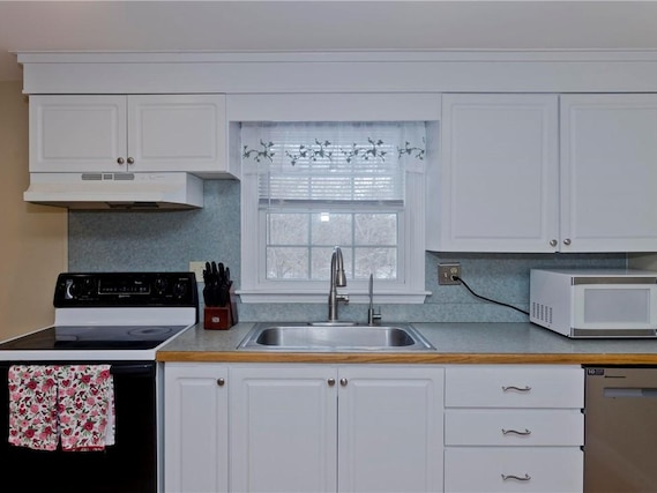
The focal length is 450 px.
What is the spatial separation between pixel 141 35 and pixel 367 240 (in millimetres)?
1442

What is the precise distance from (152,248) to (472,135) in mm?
1698

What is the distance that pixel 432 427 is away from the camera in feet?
5.81

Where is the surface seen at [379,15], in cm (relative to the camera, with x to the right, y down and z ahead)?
(19, -88, 174)

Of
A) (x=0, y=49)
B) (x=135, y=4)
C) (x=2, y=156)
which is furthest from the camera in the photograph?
(x=2, y=156)

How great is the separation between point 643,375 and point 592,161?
3.10 ft

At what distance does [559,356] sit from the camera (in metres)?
1.76

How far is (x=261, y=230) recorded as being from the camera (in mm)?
2424

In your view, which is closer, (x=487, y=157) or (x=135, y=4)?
(x=135, y=4)

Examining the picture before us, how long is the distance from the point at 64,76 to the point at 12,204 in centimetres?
80

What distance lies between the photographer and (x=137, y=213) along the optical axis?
7.78 feet

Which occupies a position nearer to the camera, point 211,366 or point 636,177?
point 211,366

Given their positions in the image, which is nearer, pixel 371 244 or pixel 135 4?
pixel 135 4

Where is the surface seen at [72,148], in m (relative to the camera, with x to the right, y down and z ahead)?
(-1.17, -0.45, 2.03)

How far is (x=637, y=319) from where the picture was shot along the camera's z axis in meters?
1.97

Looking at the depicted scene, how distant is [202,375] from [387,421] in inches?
29.3

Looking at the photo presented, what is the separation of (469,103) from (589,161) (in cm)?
60

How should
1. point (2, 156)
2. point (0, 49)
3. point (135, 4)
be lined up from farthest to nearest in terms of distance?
point (2, 156) → point (0, 49) → point (135, 4)

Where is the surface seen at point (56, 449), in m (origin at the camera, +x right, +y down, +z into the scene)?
(-1.03, 0.77, 1.67)

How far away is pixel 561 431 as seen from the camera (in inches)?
69.4

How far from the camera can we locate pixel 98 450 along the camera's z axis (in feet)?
5.53

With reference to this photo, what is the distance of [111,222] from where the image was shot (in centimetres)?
236

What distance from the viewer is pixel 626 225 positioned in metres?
2.11
